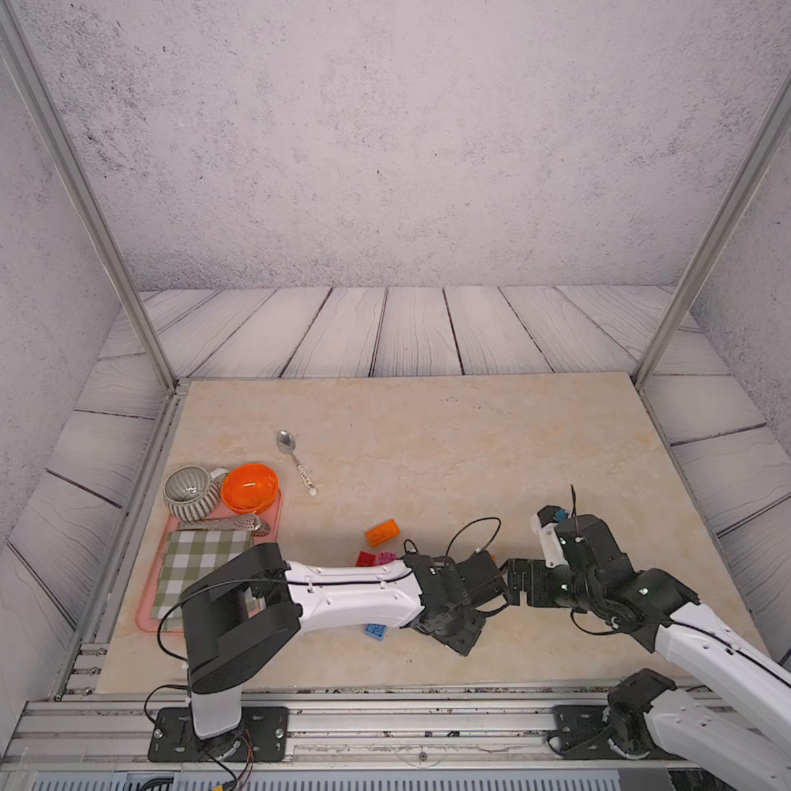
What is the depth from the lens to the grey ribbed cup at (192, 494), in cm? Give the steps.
Edges: (189, 523), (196, 465)
Physical size ≈ 12.0 cm
Size in the image = sqrt((196 - 189)^2 + (523 - 465)^2) = 58 px
Focal length ≈ 500 px
Depth = focal length * physical size / size in the image = 500 * 12.0 / 58 = 103.4 cm
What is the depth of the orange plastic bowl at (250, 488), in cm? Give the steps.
Edges: (223, 501), (276, 475)
Physical size ≈ 11.2 cm
Size in the image = sqrt((276 - 223)^2 + (501 - 475)^2) = 59 px
Depth = focal length * physical size / size in the image = 500 * 11.2 / 59 = 94.9 cm
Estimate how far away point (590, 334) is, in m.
1.182
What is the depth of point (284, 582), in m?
0.481
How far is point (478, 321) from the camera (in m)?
1.151
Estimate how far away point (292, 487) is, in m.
1.034
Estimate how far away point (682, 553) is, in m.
0.946
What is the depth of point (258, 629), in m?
0.444
